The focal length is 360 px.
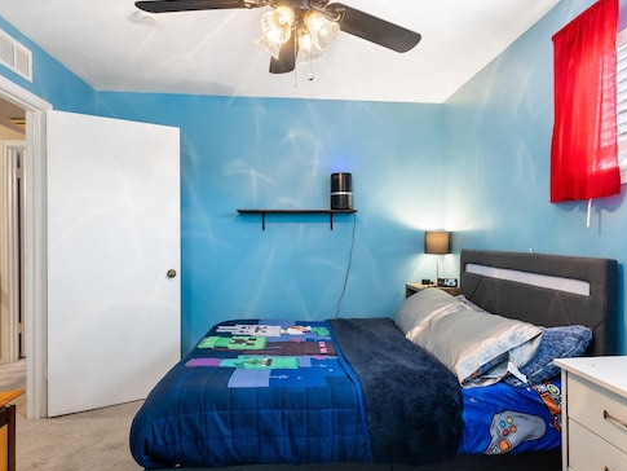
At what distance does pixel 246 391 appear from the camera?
1537 millimetres

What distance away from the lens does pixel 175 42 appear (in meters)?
2.53

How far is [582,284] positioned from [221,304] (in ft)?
9.13

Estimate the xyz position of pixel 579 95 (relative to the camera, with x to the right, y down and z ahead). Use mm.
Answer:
(1347, -708, 1763)

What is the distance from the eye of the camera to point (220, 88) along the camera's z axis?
3.27 metres

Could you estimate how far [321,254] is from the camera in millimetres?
3462

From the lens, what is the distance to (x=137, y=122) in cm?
316

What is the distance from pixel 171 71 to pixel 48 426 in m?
2.71

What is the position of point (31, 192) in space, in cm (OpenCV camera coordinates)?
(-201, -31, 270)

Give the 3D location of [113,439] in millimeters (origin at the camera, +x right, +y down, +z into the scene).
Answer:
(-1253, 1280, 2350)

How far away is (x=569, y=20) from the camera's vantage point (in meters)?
1.91

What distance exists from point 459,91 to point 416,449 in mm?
2876

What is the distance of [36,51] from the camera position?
261 cm

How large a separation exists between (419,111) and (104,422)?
12.0 ft

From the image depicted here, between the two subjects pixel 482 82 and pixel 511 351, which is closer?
pixel 511 351

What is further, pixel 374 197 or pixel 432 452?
pixel 374 197

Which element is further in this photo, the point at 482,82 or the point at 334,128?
the point at 334,128

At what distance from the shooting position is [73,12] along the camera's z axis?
2.22 metres

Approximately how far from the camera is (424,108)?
3.50 metres

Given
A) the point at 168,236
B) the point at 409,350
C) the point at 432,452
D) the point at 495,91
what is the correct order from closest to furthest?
the point at 432,452
the point at 409,350
the point at 495,91
the point at 168,236

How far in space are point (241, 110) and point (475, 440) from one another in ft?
10.2

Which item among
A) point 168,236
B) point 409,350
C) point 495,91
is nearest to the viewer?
point 409,350

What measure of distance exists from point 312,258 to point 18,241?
304cm
